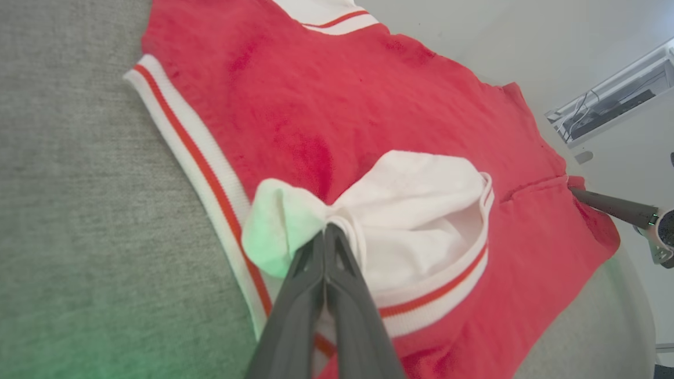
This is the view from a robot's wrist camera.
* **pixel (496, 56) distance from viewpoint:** 59.8 centimetres.
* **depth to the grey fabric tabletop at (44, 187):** 8.2 centimetres.
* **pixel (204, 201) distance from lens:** 10.6 centimetres.
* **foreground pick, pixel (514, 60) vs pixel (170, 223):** Pixel (170, 223).
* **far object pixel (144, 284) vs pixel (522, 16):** Pixel (522, 16).
